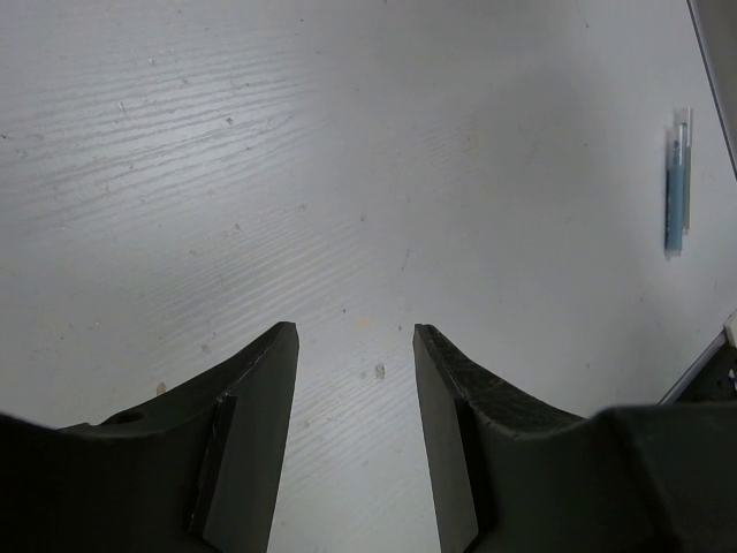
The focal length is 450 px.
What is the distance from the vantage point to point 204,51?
0.21m

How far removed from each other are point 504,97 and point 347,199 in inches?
5.78

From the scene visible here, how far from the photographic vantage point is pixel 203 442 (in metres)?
0.07

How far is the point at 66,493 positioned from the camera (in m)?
0.04

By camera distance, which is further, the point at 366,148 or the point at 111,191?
the point at 366,148

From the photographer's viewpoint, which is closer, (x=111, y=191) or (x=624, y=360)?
(x=111, y=191)

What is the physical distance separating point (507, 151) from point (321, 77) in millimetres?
136

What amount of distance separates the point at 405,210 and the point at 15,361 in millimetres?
192

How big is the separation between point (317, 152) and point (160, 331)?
0.379 feet

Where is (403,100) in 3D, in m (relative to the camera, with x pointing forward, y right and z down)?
(0.262, 0.019, -0.106)

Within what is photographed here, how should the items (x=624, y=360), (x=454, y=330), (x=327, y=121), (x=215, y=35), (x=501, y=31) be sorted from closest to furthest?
(x=215, y=35) < (x=327, y=121) < (x=454, y=330) < (x=501, y=31) < (x=624, y=360)

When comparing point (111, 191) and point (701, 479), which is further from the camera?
point (111, 191)

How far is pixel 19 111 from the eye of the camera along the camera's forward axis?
17.2cm

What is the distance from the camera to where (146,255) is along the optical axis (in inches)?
7.52

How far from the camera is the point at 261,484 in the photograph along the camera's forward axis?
104mm

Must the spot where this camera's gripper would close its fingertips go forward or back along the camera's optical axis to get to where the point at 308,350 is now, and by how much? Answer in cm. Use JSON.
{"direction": "forward", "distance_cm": 7.5}

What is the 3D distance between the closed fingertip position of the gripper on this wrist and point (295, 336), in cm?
2.0

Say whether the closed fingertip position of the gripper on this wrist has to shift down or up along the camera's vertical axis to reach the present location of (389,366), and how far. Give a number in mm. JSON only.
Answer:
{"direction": "down", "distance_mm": 30}

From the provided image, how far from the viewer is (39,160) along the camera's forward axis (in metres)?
0.17

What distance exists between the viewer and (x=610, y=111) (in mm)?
366

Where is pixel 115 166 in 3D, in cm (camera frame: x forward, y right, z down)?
(18.7, -10.7, -4.9)

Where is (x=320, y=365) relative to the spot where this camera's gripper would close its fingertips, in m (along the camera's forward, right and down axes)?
(0.078, -0.020, 0.025)

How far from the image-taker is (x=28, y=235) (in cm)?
17.1

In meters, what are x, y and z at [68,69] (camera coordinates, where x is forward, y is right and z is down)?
(0.180, -0.123, -0.086)

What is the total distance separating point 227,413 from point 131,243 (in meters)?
0.14

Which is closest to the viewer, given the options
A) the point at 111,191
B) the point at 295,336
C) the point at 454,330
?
the point at 295,336

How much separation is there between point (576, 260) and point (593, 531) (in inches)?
12.81
